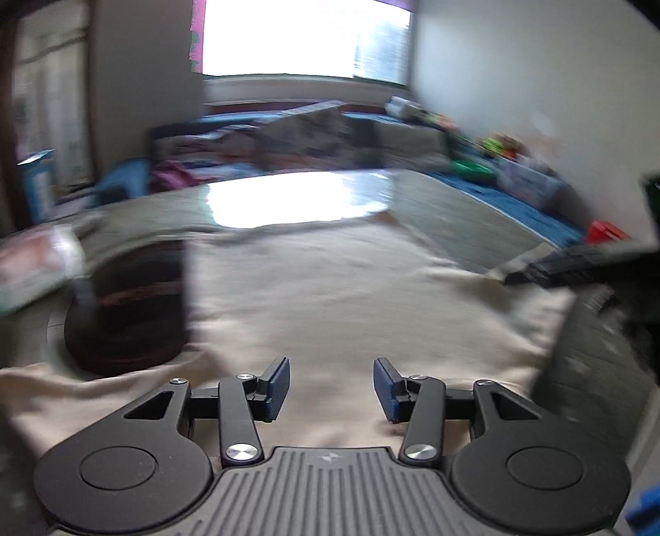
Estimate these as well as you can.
### what depth is the surface at (591, 276) at
It's roughly 0.17 meters from the lens.

### How far is the surface at (82, 194) from where the picture was taken?
Looks like 2.52 meters.

### What's the depth of the surface at (202, 68) in this frame?
I'd say 1.43 meters.

### From this vantage point, how far off is the surface at (371, 59)?
2.44 meters.

### Could you estimate how far the surface at (402, 36) is from the camera?
About 2.36 meters.

